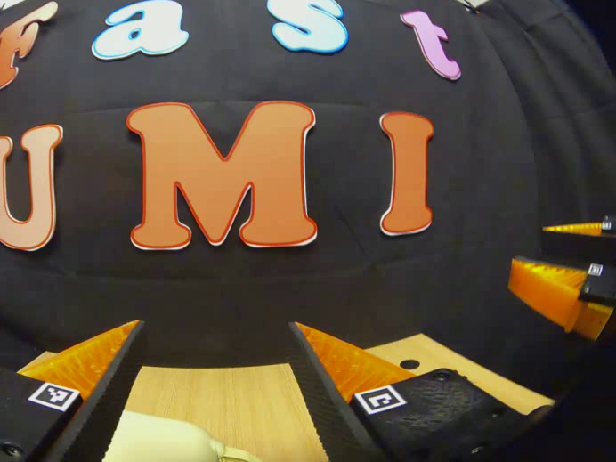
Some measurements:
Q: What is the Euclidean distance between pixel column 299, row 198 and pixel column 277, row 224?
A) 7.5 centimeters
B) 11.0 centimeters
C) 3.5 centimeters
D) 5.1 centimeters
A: A
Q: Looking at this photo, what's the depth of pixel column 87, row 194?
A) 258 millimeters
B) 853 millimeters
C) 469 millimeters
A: C
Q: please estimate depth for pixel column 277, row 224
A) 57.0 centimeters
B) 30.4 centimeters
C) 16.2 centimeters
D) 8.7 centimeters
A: A
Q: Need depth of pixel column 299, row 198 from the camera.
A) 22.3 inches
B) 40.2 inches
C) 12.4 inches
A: A
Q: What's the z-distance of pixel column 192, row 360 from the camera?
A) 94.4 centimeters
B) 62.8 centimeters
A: B
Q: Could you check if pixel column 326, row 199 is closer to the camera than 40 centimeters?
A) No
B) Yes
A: A
